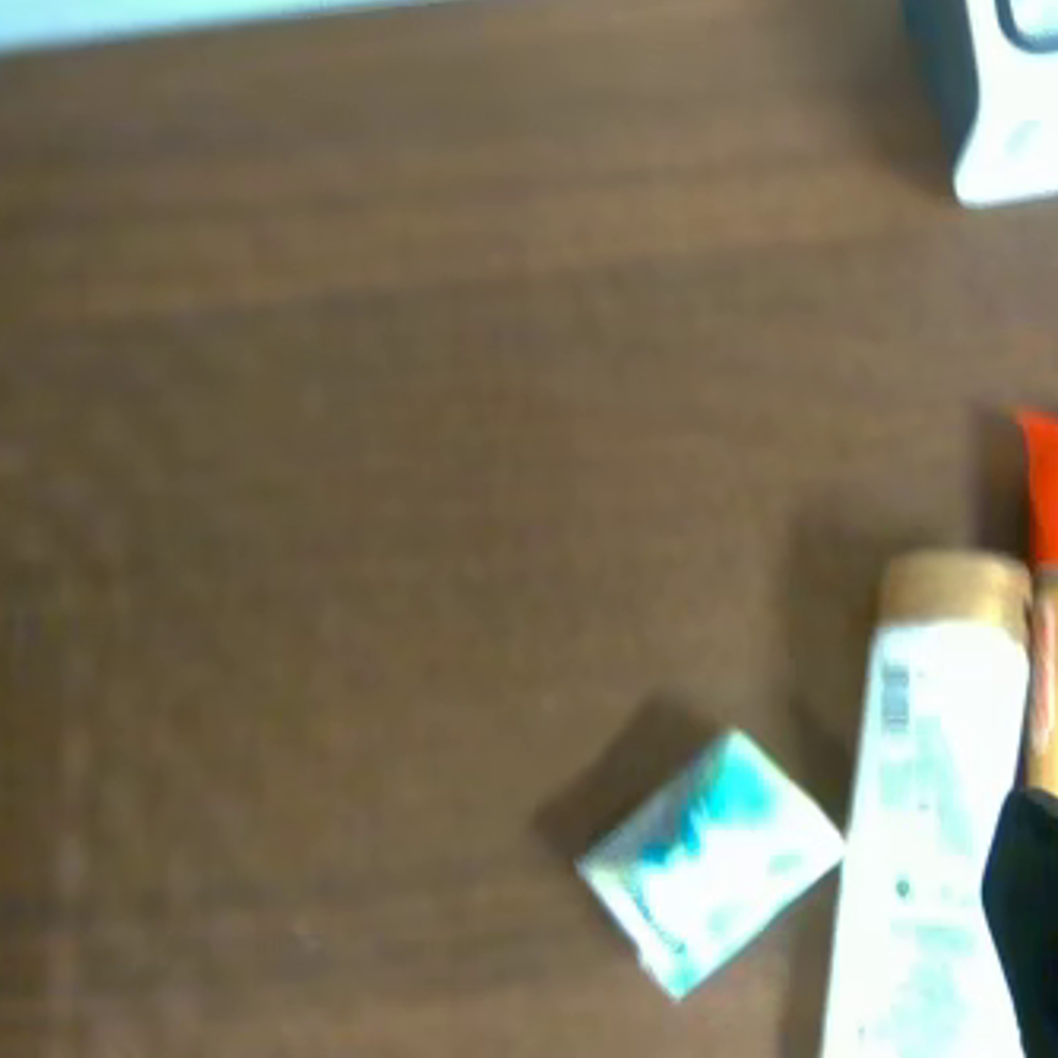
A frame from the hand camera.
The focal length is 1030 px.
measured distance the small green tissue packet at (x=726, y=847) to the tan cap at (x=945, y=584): 116 millimeters.
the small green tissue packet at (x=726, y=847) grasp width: 73 millimeters.
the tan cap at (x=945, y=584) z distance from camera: 349 millimeters.
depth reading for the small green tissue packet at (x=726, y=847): 337 millimeters.
